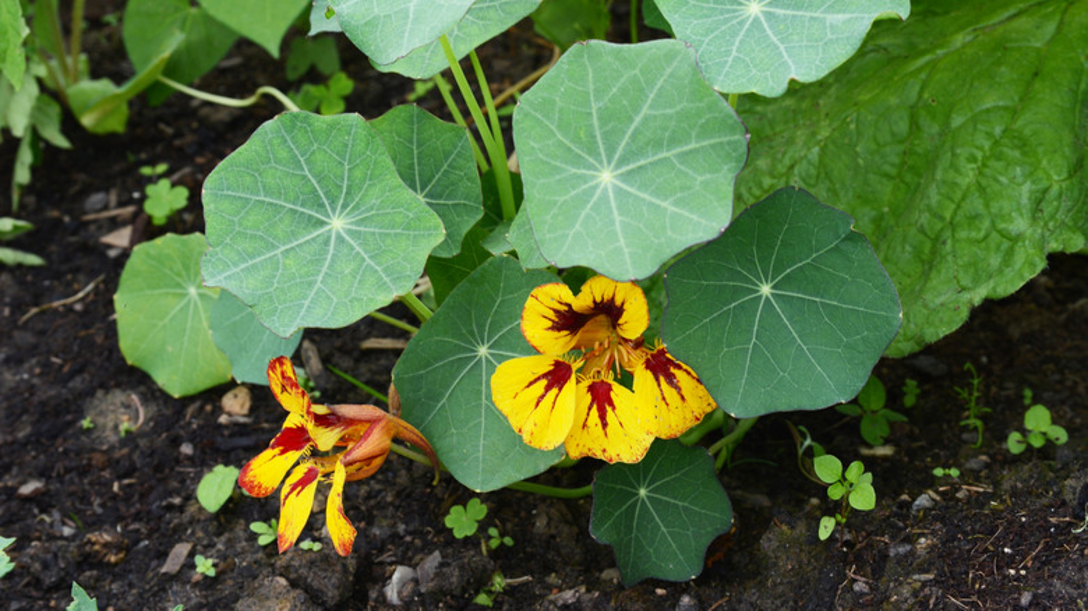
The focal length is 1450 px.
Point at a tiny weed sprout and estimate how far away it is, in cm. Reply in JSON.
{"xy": [844, 490], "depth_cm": 45.9}
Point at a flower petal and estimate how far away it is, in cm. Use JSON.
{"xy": [536, 398], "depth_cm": 42.4}
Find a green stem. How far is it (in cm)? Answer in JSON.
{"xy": [483, 131], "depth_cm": 47.0}
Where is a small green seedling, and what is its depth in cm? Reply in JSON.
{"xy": [972, 403], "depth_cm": 49.6}
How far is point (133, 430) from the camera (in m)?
0.551
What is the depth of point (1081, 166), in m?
0.478
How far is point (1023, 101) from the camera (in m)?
0.489
